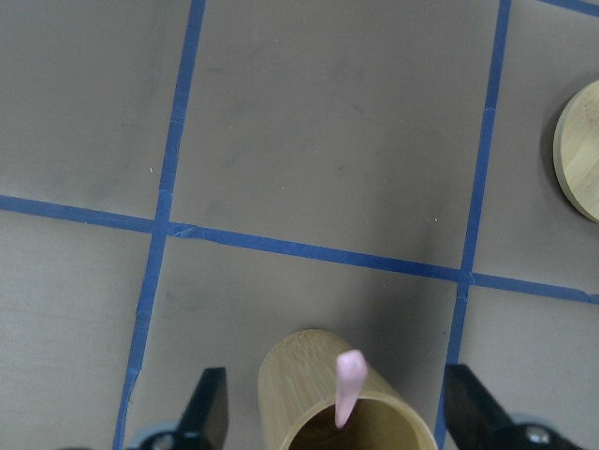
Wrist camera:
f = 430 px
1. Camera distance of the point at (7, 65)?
Estimated at 29.6 cm.
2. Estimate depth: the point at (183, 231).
I'd estimate 31.3 cm.
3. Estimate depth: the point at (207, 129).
I'd estimate 31.6 cm.
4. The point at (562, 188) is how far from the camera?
Its depth is about 35.0 cm.
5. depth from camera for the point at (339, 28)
Looks like 33.0 cm.
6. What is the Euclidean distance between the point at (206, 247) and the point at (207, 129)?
Estimated: 8.5 cm.
